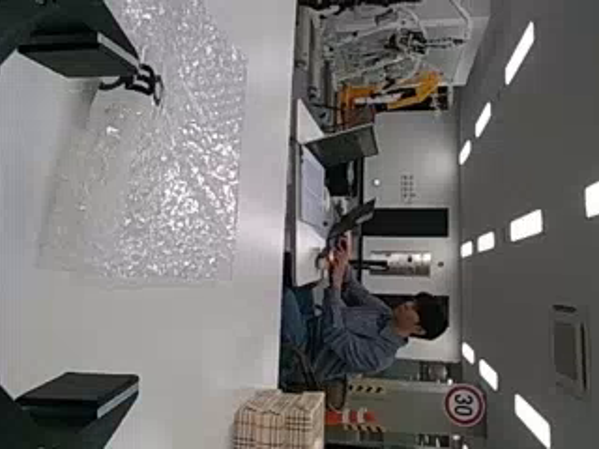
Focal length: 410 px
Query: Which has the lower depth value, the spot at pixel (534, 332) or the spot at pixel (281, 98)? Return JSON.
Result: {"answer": "spot at pixel (281, 98)"}
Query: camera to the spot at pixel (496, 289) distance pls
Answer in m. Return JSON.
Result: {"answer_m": 6.50}
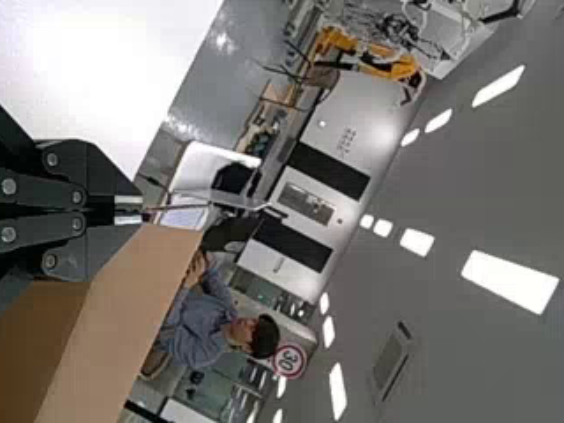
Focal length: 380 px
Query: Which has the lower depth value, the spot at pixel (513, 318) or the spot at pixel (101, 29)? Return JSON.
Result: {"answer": "spot at pixel (101, 29)"}
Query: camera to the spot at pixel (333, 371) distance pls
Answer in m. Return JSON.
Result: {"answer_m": 5.93}
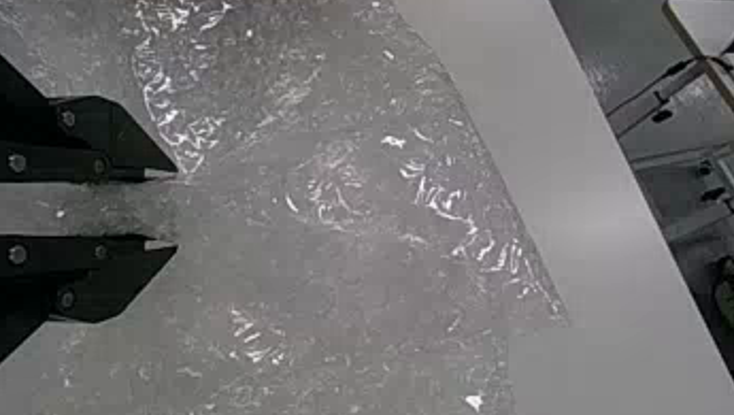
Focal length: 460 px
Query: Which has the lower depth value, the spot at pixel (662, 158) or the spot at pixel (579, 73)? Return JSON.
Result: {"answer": "spot at pixel (579, 73)"}
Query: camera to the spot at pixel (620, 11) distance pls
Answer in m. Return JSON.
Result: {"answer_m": 2.32}
